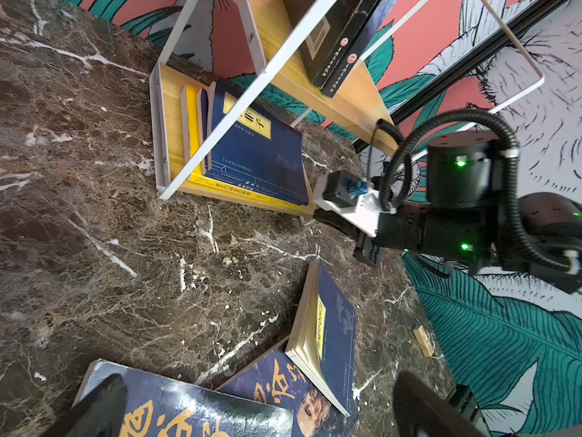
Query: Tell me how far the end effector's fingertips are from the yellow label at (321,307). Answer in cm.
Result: 35.2 centimeters.
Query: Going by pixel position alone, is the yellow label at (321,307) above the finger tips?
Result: Yep.
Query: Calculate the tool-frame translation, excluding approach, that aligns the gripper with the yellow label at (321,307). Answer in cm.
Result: Right 10.3 centimeters, down 20.3 centimeters.
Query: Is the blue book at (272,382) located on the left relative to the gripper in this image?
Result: Nope.
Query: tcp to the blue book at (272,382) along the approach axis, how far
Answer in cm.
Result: 15.8 centimeters.
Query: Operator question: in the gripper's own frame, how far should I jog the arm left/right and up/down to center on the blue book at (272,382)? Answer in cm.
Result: Right 2.1 centimeters, down 21.4 centimeters.
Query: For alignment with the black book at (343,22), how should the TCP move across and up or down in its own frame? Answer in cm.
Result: Right 7.2 centimeters, up 12.9 centimeters.
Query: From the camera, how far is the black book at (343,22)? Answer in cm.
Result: 22.0 centimeters.
